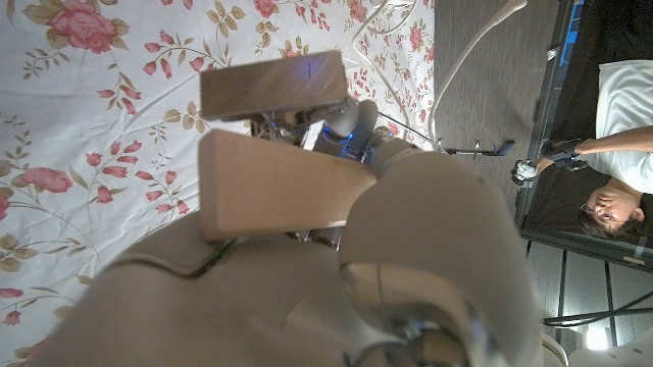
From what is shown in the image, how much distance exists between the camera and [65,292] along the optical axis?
1.140 feet

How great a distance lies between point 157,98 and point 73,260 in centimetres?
26.3

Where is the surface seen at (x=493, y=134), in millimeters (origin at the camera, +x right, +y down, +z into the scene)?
(1245, -406, 1737)

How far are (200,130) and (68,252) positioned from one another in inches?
10.05

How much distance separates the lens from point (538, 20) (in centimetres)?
135.4

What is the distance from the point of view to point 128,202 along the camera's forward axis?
37.5cm

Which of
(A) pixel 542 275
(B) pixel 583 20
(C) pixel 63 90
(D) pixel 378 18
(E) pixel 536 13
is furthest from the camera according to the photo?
(A) pixel 542 275

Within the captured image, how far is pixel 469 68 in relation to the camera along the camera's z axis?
166.2 cm

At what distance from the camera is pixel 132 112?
356 mm

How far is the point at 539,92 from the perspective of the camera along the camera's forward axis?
1476 millimetres

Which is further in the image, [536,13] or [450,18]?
[450,18]

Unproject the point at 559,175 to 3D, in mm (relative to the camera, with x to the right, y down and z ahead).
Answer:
(1603, -101, 1589)

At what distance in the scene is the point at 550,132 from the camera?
1507 millimetres

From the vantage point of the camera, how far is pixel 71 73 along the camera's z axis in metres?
0.308

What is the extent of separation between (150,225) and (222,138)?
1.477 ft

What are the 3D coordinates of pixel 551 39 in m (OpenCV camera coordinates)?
(1.311, -0.836, 1.348)

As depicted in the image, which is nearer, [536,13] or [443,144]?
[536,13]

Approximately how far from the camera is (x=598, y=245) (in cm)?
159.1

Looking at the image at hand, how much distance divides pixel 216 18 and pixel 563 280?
226.9 cm

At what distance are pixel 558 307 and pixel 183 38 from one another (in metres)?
2.161

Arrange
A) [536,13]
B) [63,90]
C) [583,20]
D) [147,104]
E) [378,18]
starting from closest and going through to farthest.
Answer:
1. [63,90]
2. [147,104]
3. [378,18]
4. [583,20]
5. [536,13]

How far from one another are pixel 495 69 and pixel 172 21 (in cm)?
191.7

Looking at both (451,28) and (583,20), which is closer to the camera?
(583,20)
